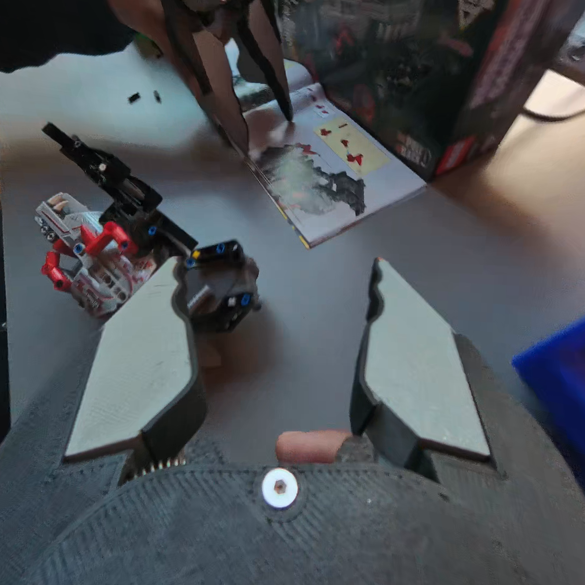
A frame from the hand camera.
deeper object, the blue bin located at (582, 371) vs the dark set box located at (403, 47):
The dark set box
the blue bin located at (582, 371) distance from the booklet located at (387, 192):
185 millimeters
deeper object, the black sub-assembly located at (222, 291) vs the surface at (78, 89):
The surface at (78, 89)
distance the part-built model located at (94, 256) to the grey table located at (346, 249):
180 millimeters
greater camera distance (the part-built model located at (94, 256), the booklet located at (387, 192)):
The booklet
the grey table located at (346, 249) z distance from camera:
245 millimeters
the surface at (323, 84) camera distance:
331 millimeters
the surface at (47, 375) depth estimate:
206 millimeters
